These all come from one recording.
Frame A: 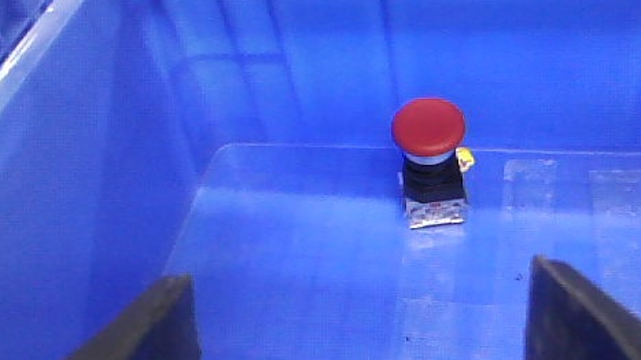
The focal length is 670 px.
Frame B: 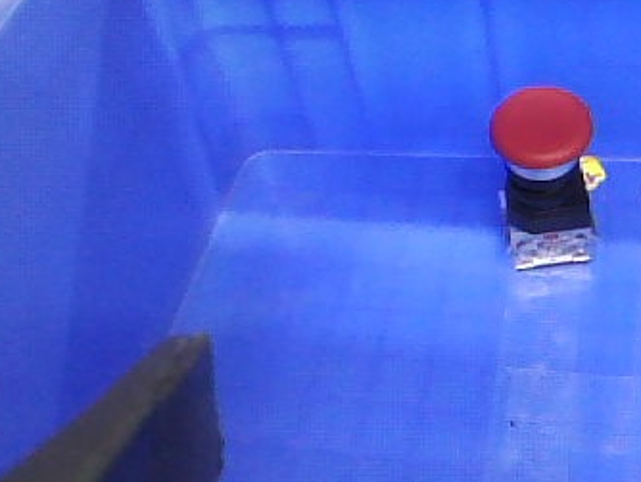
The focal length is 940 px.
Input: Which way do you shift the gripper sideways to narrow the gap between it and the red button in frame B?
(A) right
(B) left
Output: A
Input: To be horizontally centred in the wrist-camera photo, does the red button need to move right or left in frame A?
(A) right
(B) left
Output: B
